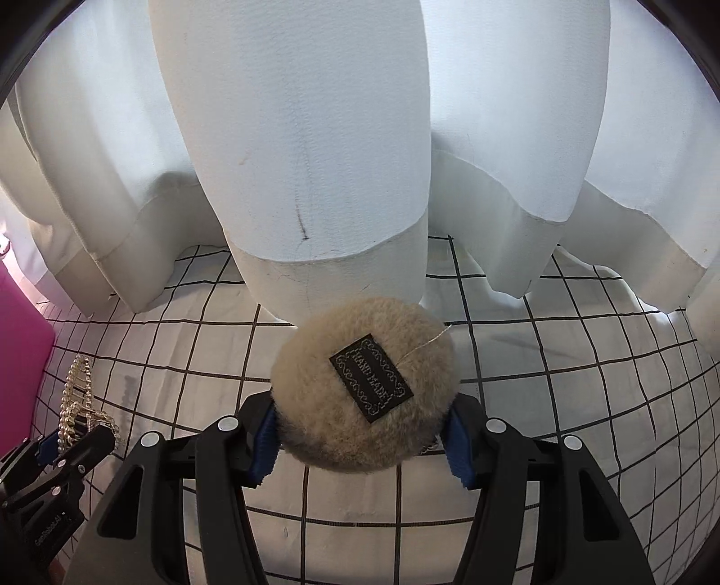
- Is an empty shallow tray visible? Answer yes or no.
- no
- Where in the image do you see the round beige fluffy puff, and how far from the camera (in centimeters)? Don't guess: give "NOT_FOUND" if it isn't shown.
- 314,359, 9.4 centimetres
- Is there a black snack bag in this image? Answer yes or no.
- no
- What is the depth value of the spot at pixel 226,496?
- approximately 4.9 centimetres
